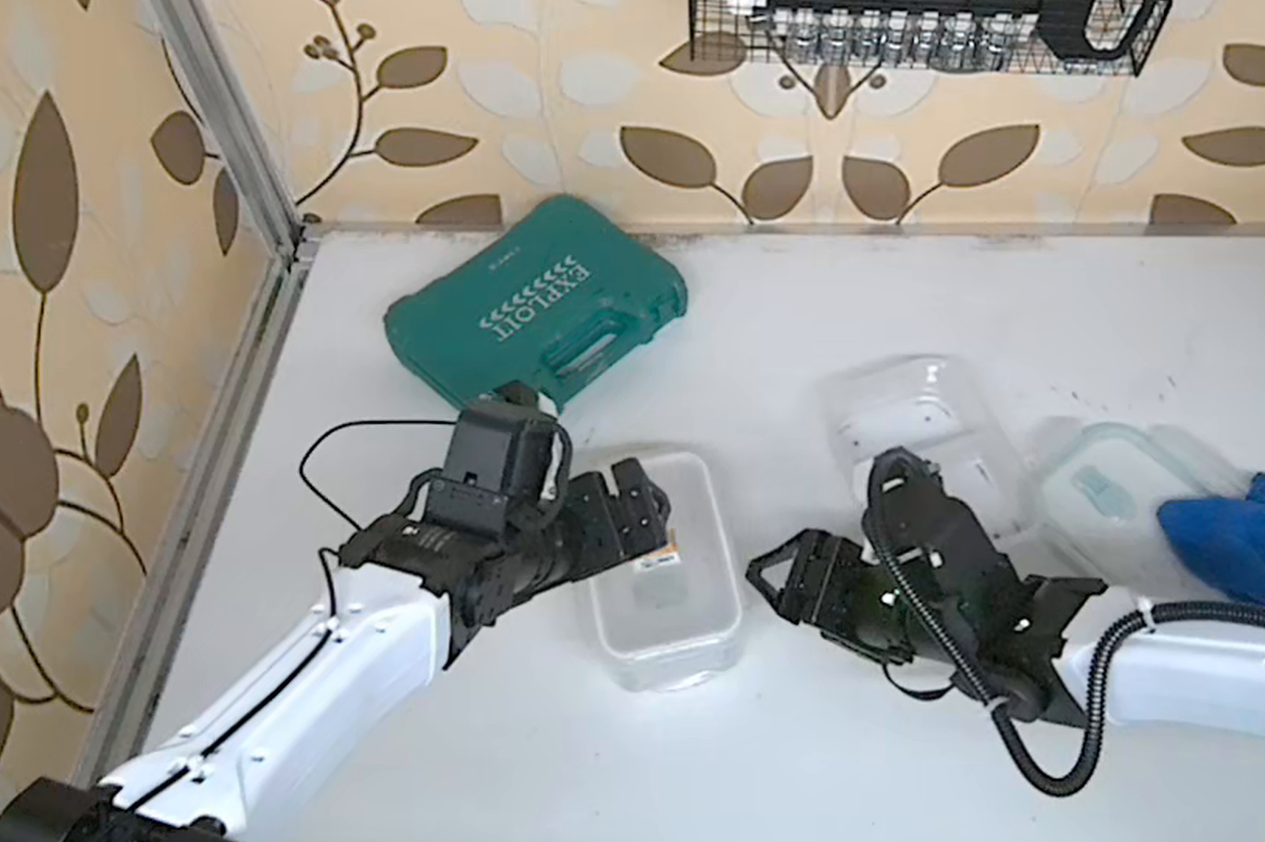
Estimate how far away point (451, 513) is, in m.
0.673
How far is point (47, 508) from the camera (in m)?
0.887
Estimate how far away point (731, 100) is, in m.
1.141
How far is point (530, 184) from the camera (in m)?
1.216
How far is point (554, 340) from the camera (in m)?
1.078
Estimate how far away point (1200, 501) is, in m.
0.994
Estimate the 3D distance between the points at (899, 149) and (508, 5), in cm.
41.4
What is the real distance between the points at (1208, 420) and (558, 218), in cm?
67.5
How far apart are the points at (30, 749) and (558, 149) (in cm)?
69.0
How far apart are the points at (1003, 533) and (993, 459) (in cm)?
7.1
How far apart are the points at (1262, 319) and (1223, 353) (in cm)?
7.1
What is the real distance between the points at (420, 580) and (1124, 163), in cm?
88.6
